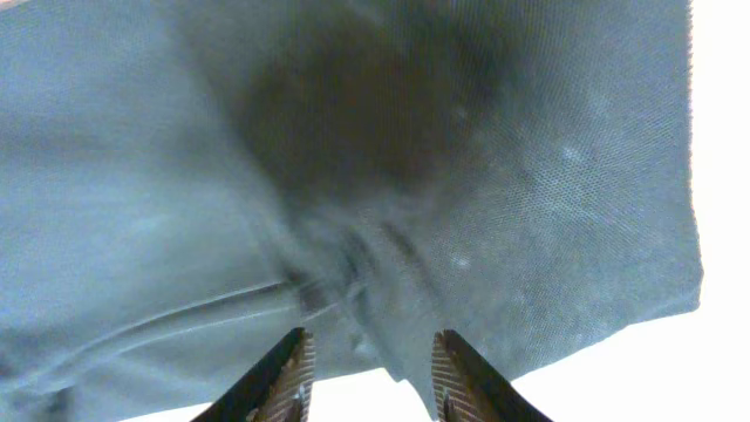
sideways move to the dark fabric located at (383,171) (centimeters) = 0.4 to the right
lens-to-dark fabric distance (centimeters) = 13.9
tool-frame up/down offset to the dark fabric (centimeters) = 2.6 up
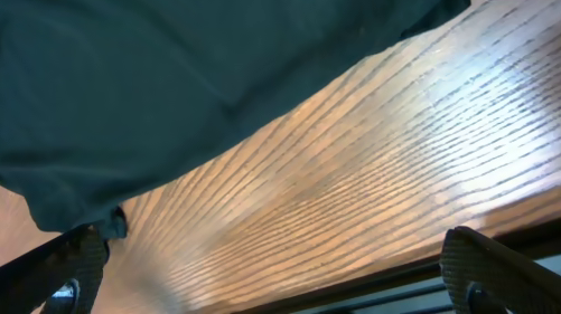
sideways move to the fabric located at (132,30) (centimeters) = 10.3 to the left
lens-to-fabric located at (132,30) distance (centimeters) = 26.3
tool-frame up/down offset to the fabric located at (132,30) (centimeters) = 1.5 up
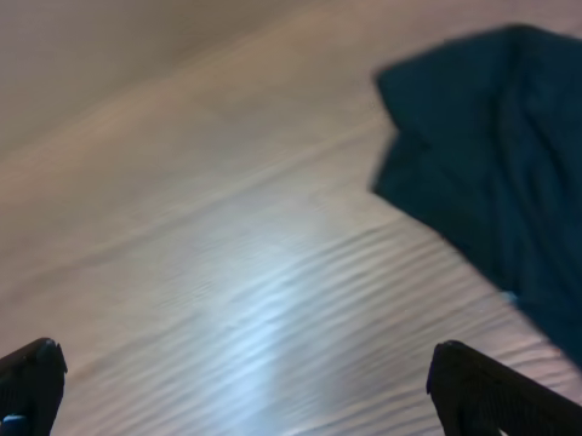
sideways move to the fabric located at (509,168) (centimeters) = 21.8 to the right
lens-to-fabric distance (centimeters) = 32.5
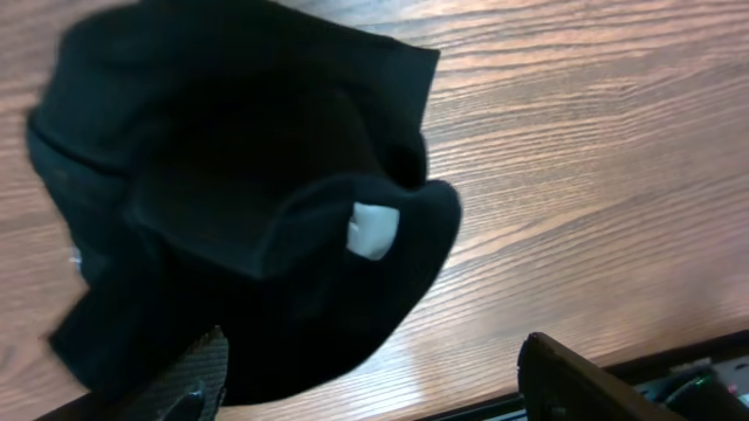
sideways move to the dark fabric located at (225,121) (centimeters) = 8.3 to the left
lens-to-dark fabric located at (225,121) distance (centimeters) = 20.9
